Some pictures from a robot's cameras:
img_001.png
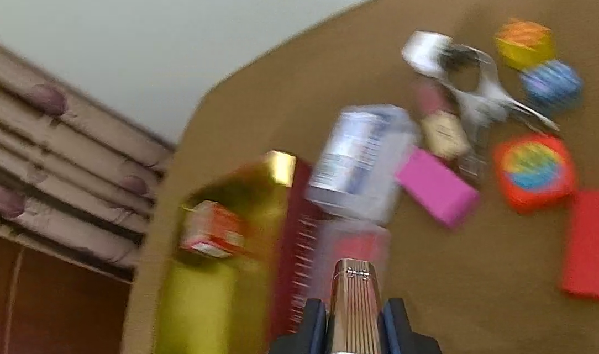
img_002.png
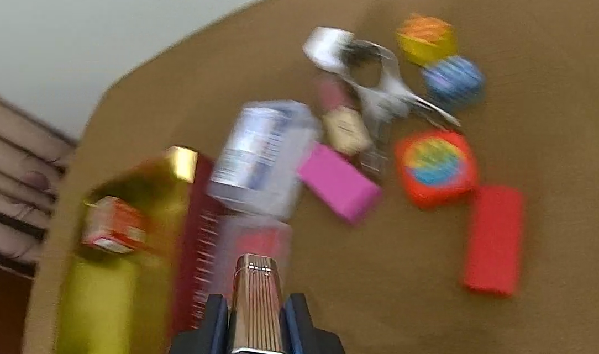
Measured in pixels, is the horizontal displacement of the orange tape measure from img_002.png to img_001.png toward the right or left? right
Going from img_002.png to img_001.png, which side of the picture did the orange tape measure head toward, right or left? right
